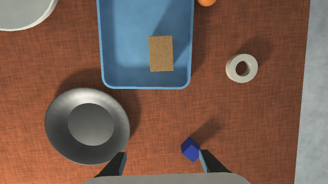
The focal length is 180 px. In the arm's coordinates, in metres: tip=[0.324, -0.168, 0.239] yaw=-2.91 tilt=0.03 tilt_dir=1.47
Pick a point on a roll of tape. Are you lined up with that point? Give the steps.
Roll of tape: pixel (248, 71)
Where the gripper would land: (162, 88)
Gap right in the picture ≈ 0.180 m
Gap up in the picture ≈ 0.035 m
Picture right, in the arm's axes = (cos(yaw), sin(yaw)) = (cos(-2.91), sin(-2.91)) = (-0.973, -0.230)
Picture up, in the arm's axes = (-sin(yaw), cos(yaw)) = (0.230, -0.973)
Move = gap right × picture right + gap up × picture up = 0.180 × (-0.973, -0.230) + 0.035 × (0.230, -0.973) = (-0.167, -0.075) m
Goal = tip + move = (0.324, -0.168) + (-0.167, -0.075) = (0.157, -0.243) m
Distance to move = √((-0.167)² + (-0.075)²) = 0.183 m
Lined up (within 0.02 m)? 0.183 ≥ 0.02, so no
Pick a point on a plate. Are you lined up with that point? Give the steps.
Plate: pixel (87, 125)
Where the gripper would land: (162, 88)
Gap right in the picture ≈ -0.172 m
Gap up in the picture ≈ -0.083 m
Picture right, in the arm's axes = (cos(yaw), sin(yaw)) = (cos(-2.91), sin(-2.91)) = (-0.973, -0.230)
Picture up, in the arm's axes = (-sin(yaw), cos(yaw)) = (0.230, -0.973)
Move = gap right × picture right + gap up × picture up = -0.172 × (-0.973, -0.230) + (-0.083) × (0.230, -0.973) = (0.148, 0.120) m
Goal = tip + move = (0.324, -0.168) + (0.148, 0.120) = (0.472, -0.048) m
Distance to move = √(0.148² + 0.120²) = 0.191 m
Lined up (within 0.02 m)? 0.191 ≥ 0.02, so no
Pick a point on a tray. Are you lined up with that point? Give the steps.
Tray: pixel (132, 41)
Where the gripper would land: (162, 88)
Gap right in the picture ≈ -0.060 m
Gap up in the picture ≈ 0.098 m
Picture right, in the arm's axes = (cos(yaw), sin(yaw)) = (cos(-2.91), sin(-2.91)) = (-0.973, -0.230)
Picture up, in the arm's axes = (-sin(yaw), cos(yaw)) = (0.230, -0.973)
Move = gap right × picture right + gap up × picture up = -0.060 × (-0.973, -0.230) + 0.098 × (0.230, -0.973) = (0.081, -0.082) m
Goal = tip + move = (0.324, -0.168) + (0.081, -0.082) = (0.405, -0.250) m
Distance to move = √(0.081² + (-0.082)²) = 0.115 m
Lined up (within 0.02 m)? 0.115 ≥ 0.02, so no
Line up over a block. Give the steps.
Block: pixel (190, 149)
Where the gripper would land: (162, 88)
Gap right in the picture ≈ 0.059 m
Gap up in the picture ≈ -0.129 m
Picture right, in the arm's axes = (cos(yaw), sin(yaw)) = (cos(-2.91), sin(-2.91)) = (-0.973, -0.230)
Picture up, in the arm's axes = (-sin(yaw), cos(yaw)) = (0.230, -0.973)
Move = gap right × picture right + gap up × picture up = 0.059 × (-0.973, -0.230) + (-0.129) × (0.230, -0.973) = (-0.087, 0.112) m
Goal = tip + move = (0.324, -0.168) + (-0.087, 0.112) = (0.237, -0.056) m
Distance to move = √((-0.087)² + 0.112²) = 0.142 m
Already lined up (within 0.02 m)? 0.142 ≥ 0.02, so no
